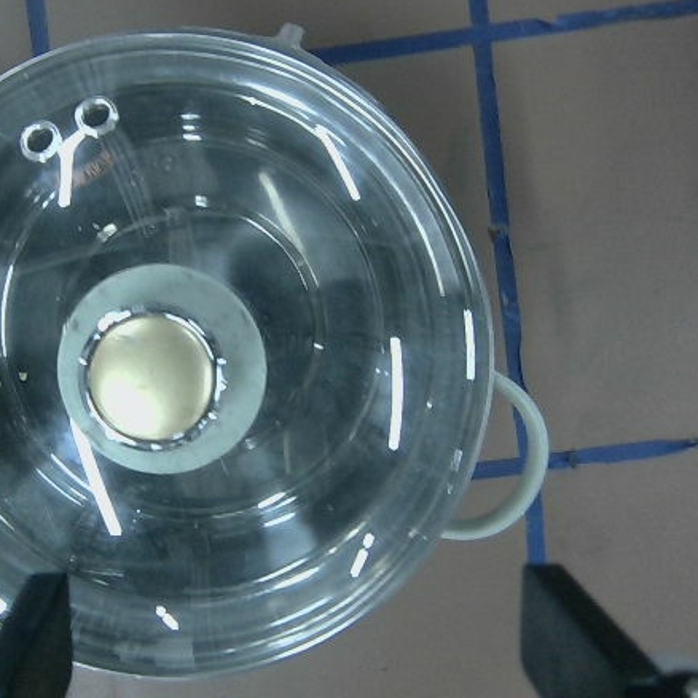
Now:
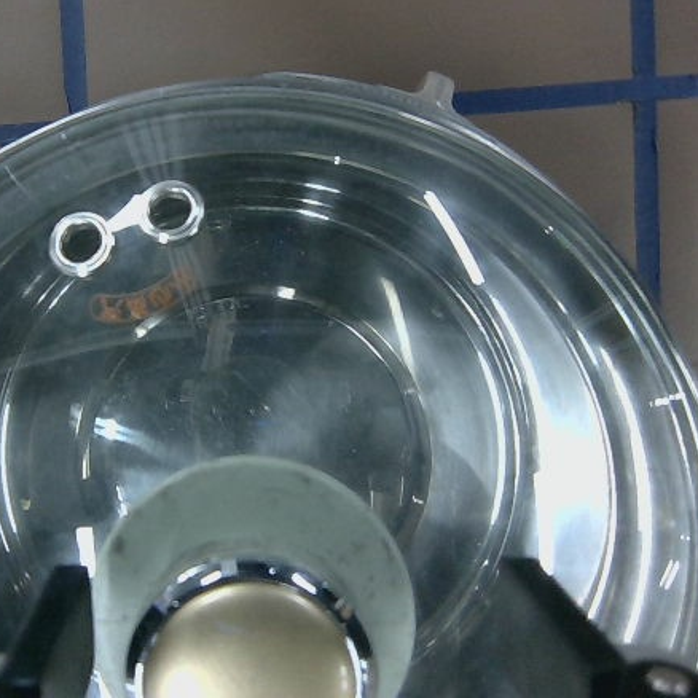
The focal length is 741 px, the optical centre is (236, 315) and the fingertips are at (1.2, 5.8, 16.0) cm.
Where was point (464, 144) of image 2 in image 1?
[304, 68]
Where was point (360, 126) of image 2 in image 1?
[230, 58]
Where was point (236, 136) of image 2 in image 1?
[142, 70]
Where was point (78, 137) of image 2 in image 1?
[36, 76]
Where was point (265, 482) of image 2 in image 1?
[163, 278]
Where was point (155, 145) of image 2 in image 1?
[88, 80]
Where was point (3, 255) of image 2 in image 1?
out of view
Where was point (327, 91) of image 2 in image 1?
[207, 35]
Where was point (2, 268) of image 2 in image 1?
out of view
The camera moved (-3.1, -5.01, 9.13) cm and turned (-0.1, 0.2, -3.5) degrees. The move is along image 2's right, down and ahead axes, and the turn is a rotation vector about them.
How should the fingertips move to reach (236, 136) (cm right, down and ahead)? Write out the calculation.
In image 1: (142, 70)
Lens distortion: small
Without the rotation = (142, 70) rotated by (0.1, -0.2, 3.5) degrees = (155, 63)
Parallax in x = 155 − 236 = -81 px
Pixels from centre = 155 − 236 = -81 px
Depth = (focal length × move right − pixels from centre × move ahead) ÷ parallax = (741 × (-3.1) − (-81) × 9.13) ÷ (-81) = (-2297.1 − (-739.53)) ÷ (-81) = -1557.57 ÷ (-81) = 19.2 cm
Right of the camera = (x − centre x) × depth ÷ focal length = (236 − 236) × 19.2 ÷ 741 = 0.0 cm
Down from the camera = (y − centre y) × depth ÷ focal length = (136 − 315) × 19.2 ÷ 741 = -4.6 cm
Offset = (right, down, depth) − fingertips = (0.0, -4.6, 19.2) − (1.2, 5.8, 16.0) = (-1.2, -10.4, 3.2) cm
Would closing now pinch that exact spot? no
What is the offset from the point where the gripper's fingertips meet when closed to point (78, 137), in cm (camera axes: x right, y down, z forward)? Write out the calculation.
In image 1: (36, 76)
Lens distortion: small
Without the rotation = (36, 76) rotated by (0.1, -0.2, 3.5) degrees = (48, 62)
Parallax in y = 62 − 137 = -75 px
Pixels from centre = 62 − 315 = -253 px
Depth = (focal length × move down − pixels from centre × move ahead) ÷ parallax = (741 × (-5.01) − (-253) × 9.13) ÷ (-75) = (-3712.41 − (-2309.89)) ÷ (-75) = -1402.52 ÷ (-75) = 18.7 cm
Right of the camera = (x − centre x) × depth ÷ focal length = (78 − 236) × 18.7 ÷ 741 = -4.0 cm
Down from the camera = (y − centre y) × depth ÷ focal length = (137 − 315) × 18.7 ÷ 741 = -4.5 cm
Offset = (right, down, depth) − fingertips = (-4.0, -4.5, 18.7) − (1.2, 5.8, 16.0) = (-5.2, -10.3, 2.7) cm
Would closing now pinch that exact spot? no
